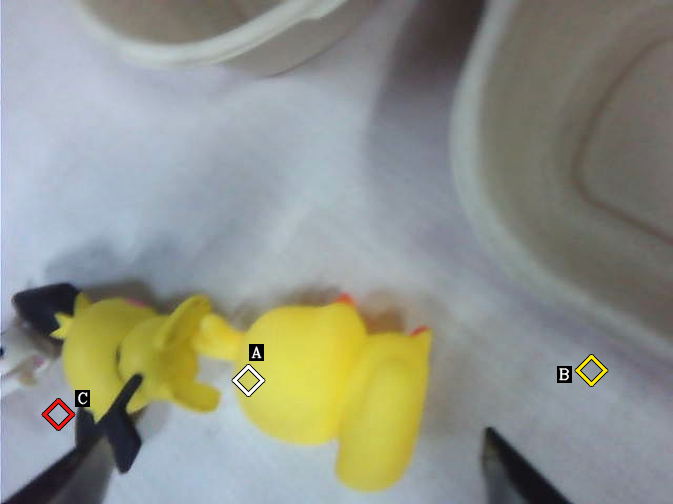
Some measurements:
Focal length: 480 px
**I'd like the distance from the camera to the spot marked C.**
~17 centimetres.

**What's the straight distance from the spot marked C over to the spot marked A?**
~9 centimetres.

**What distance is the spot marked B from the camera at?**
~13 centimetres.

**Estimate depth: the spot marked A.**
~12 centimetres.

